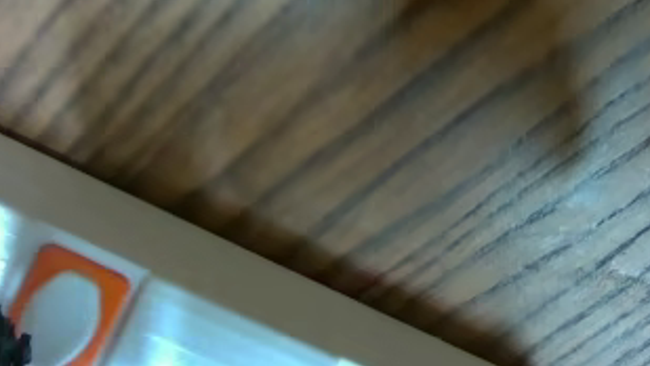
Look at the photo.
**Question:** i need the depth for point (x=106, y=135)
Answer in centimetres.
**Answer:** Estimated at 12.4 cm.

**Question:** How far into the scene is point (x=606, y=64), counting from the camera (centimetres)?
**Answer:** 10.9 cm or so.

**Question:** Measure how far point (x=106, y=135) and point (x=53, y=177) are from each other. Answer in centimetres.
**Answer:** Around 1.1 cm.

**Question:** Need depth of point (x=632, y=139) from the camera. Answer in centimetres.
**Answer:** It's about 11.6 cm away.

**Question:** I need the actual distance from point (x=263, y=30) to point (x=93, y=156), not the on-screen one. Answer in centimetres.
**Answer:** About 4.0 cm apart.

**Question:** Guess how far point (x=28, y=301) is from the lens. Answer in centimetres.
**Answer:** It's roughly 11.8 cm from the lens.

